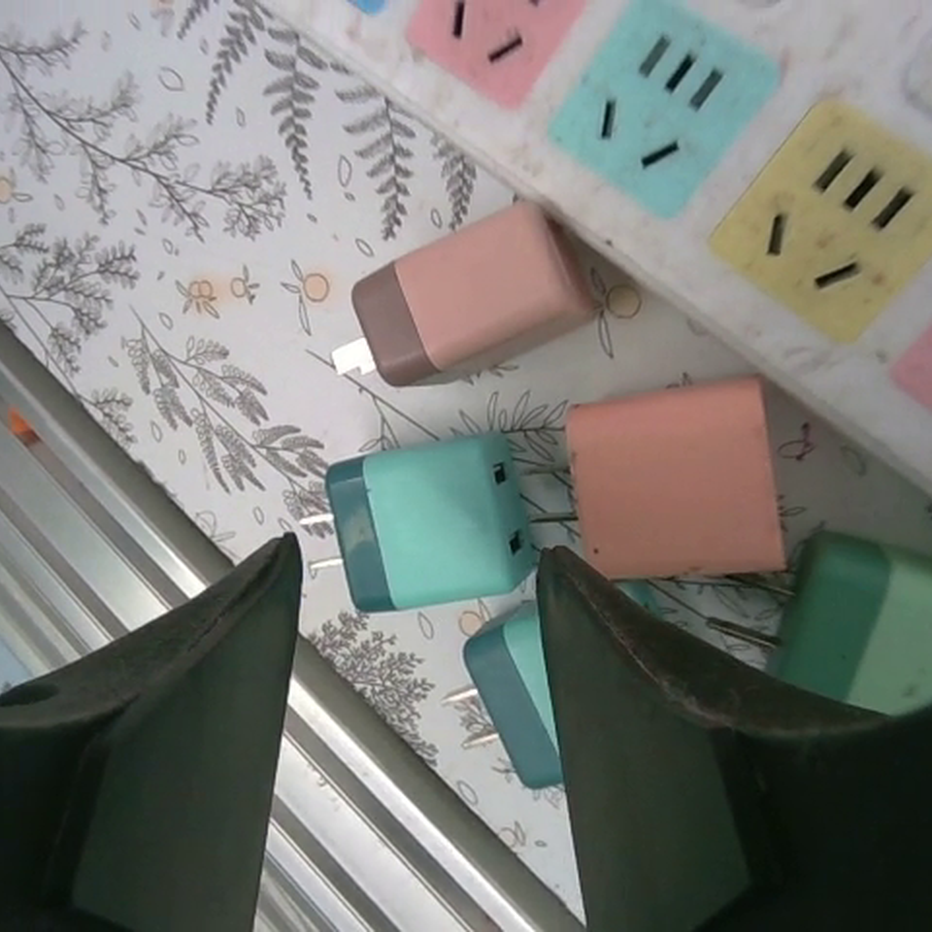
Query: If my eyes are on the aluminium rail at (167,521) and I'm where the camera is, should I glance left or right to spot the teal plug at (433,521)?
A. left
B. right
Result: B.
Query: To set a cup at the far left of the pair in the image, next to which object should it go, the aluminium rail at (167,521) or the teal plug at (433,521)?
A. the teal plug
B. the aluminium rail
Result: B.
